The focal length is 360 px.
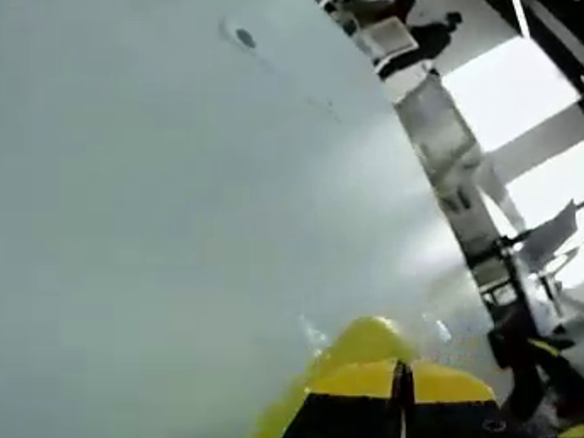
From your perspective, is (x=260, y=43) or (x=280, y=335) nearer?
(x=280, y=335)

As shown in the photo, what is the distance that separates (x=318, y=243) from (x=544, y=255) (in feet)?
3.251

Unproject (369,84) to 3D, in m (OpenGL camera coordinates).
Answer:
(0.212, 0.393, -0.982)

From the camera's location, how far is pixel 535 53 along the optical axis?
409.0 cm

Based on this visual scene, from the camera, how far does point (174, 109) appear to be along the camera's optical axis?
0.303 metres

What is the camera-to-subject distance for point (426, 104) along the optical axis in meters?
1.396

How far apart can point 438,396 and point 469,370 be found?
531mm

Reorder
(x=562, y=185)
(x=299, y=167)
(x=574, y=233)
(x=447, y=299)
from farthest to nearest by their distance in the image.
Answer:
(x=562, y=185) → (x=574, y=233) → (x=447, y=299) → (x=299, y=167)

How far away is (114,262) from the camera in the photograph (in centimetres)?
20.1

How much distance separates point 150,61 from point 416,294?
464mm

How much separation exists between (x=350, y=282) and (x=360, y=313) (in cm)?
3.7

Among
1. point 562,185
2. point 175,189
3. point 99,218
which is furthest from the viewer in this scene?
point 562,185

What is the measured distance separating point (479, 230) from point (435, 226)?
1.525 m

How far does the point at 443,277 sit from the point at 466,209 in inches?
69.99

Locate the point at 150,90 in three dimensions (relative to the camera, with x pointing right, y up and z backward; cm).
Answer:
(-13.2, 10.6, -28.7)

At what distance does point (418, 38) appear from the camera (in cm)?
302.4

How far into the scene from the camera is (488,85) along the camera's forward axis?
4.506 m

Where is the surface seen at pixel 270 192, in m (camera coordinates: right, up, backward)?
(-0.022, 0.026, -0.363)

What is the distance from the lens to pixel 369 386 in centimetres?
9.2

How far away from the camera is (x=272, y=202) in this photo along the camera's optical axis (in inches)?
14.11

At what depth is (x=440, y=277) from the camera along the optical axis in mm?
633

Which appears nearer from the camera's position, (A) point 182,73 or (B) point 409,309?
(A) point 182,73

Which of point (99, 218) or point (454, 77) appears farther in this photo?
point (454, 77)
